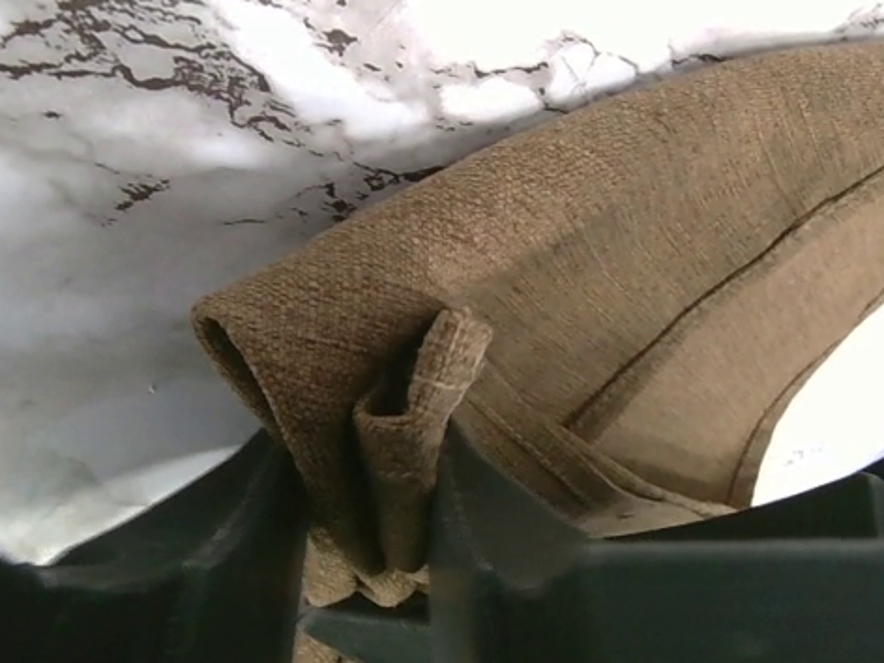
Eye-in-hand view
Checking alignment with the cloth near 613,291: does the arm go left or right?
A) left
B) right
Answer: B
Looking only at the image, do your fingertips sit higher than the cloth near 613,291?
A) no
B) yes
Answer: A
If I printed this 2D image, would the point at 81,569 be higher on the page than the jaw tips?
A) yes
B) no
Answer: B
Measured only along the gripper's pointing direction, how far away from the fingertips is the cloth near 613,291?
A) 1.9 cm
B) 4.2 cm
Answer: B
